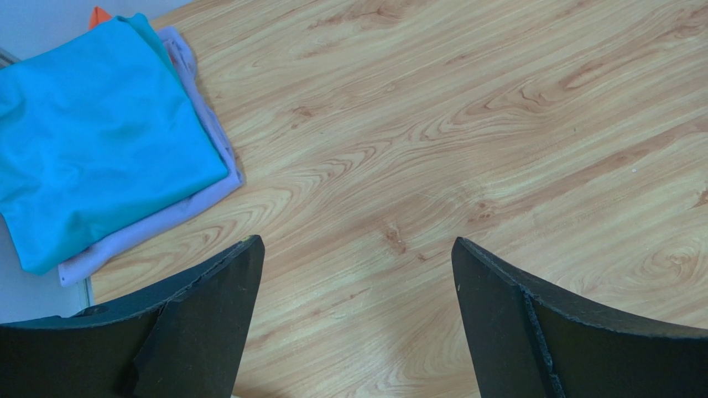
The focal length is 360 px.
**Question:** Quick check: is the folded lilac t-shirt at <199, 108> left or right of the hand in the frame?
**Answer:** left

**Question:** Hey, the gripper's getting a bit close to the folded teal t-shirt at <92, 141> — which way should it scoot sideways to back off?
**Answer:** right

